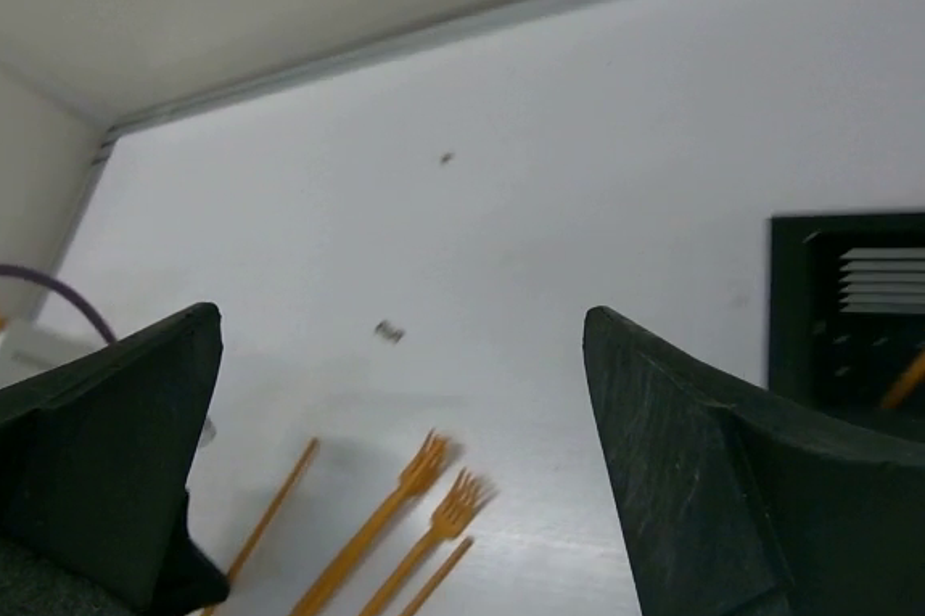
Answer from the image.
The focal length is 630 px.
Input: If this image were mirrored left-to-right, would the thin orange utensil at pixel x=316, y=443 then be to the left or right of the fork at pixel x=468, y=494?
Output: right
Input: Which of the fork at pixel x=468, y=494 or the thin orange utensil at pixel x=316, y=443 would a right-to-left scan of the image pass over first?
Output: the fork
